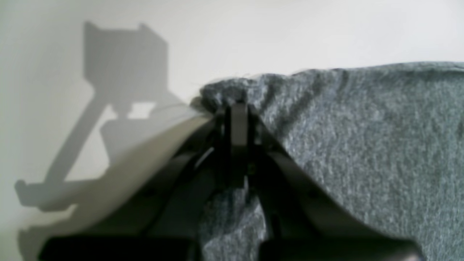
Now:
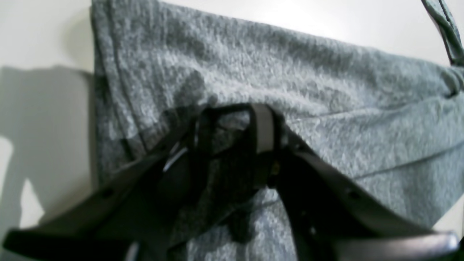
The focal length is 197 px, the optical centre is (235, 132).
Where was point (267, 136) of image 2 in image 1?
moved
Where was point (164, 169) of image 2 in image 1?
on the gripper
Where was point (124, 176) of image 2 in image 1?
on the gripper
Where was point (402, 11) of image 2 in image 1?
out of view
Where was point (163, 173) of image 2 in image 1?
on the gripper
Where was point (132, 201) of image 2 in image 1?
on the gripper
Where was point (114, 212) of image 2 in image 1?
on the gripper
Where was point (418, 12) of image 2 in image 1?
out of view
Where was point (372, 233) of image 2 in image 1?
on the gripper
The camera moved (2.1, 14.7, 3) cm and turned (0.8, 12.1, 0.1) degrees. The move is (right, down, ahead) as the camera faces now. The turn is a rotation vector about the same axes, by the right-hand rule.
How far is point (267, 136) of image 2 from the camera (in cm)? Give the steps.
In image 1: it moved, so can't triangulate
Estimated depth ~ 9.1 cm
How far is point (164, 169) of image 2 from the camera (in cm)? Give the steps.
In image 1: it moves with the camera, so can't triangulate
Estimated depth ~ 7.8 cm
